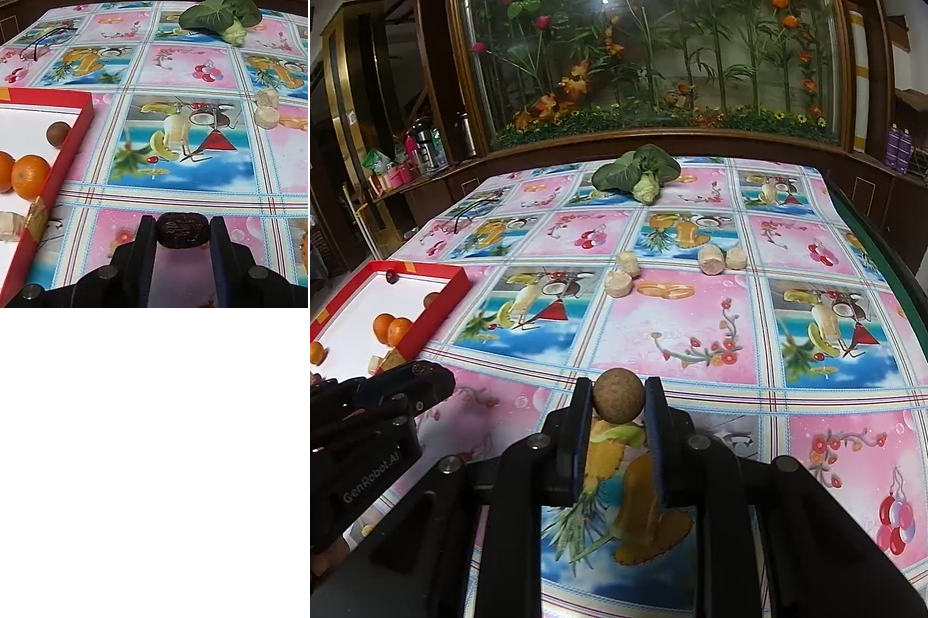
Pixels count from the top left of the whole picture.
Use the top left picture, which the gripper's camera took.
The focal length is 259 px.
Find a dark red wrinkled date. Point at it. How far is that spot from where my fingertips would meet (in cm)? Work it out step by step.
Where the fingertips would meet: at (182, 224), depth ≈ 13.1 cm
Dark red wrinkled date: at (183, 230), depth ≈ 10.8 cm
Forward = object depth - fingertip depth = 10.8 - 13.1 = -2.3 cm
Right of the fingertips ≈ 0.1 cm
Down from the fingertips ≈ -0.3 cm
Straight-line distance = √(forward² + right² + down²) = √((-2.3)² + 0.1² + (-0.3)²) = 2.3 cm
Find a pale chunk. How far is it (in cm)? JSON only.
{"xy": [8, 226], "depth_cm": 14.0}
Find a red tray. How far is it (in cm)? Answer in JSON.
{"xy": [51, 181], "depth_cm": 17.4}
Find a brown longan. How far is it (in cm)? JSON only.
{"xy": [58, 133], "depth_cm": 21.0}
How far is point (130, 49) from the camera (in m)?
0.376
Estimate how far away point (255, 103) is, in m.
0.286
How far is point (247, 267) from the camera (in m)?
0.082
